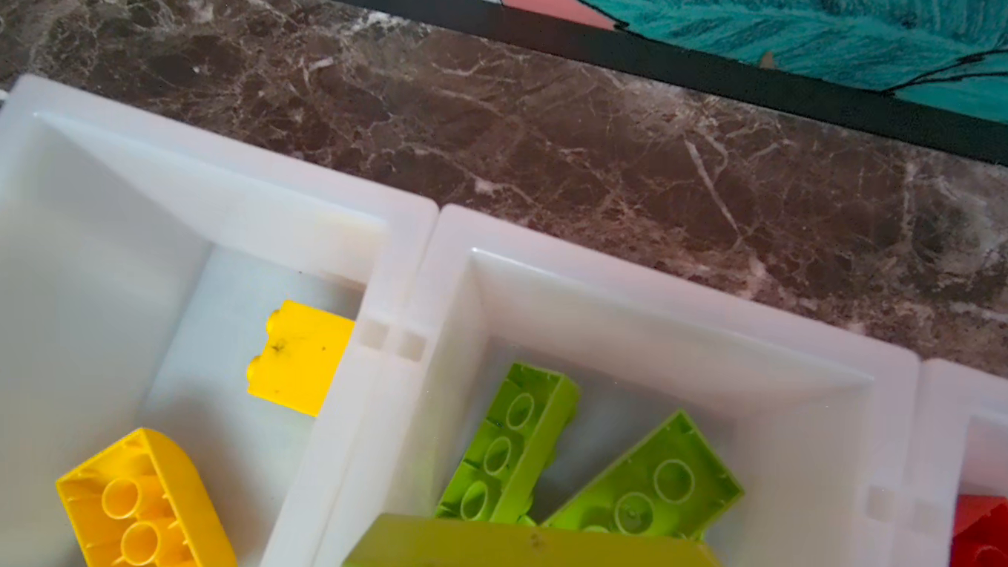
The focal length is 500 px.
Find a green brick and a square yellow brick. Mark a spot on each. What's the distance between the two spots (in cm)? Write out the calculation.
Green brick: at (532, 406), depth ≈ 16.8 cm
Square yellow brick: at (290, 375), depth ≈ 16.2 cm
Difference across the image ≈ 8.0 cm
Depth difference = 16.8 - 16.2 = 0.6 cm
Straight-line distance = √(difference across the image² + depth difference²) = √(8.0² + 0.6²) = 8.0 cm
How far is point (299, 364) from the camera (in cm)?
16.3
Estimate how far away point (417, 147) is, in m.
0.217
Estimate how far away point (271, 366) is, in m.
0.163
